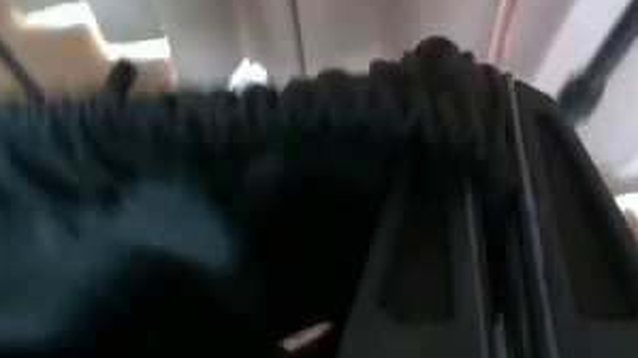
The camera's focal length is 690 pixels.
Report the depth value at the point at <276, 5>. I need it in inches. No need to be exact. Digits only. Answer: 42
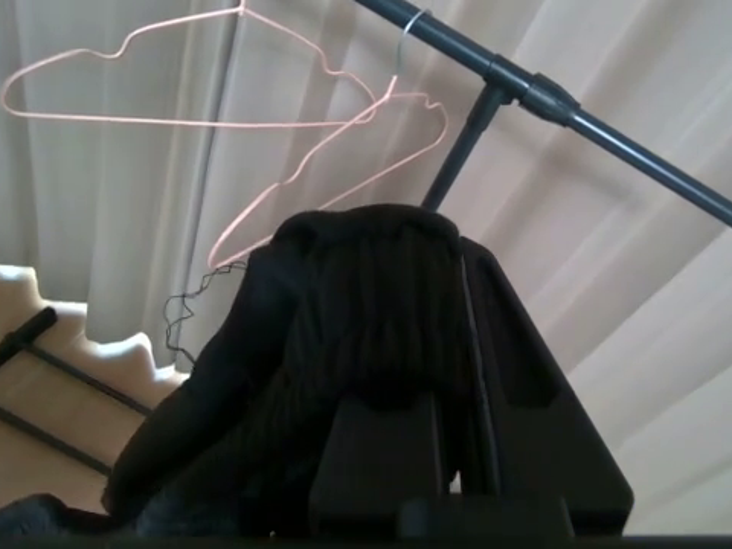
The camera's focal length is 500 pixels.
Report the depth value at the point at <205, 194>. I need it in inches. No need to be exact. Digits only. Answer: 39
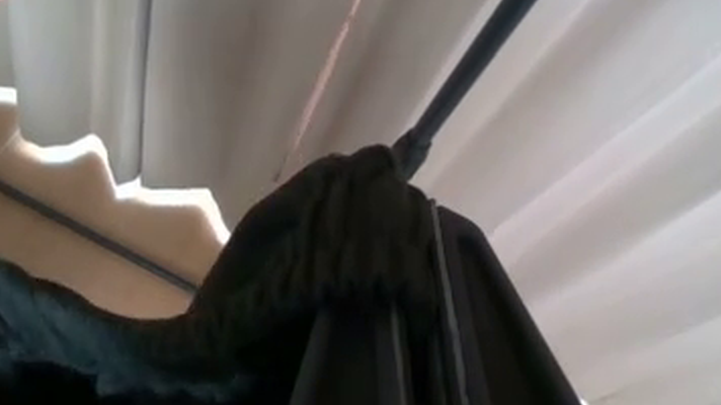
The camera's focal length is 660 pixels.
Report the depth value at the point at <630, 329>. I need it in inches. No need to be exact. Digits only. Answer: 45
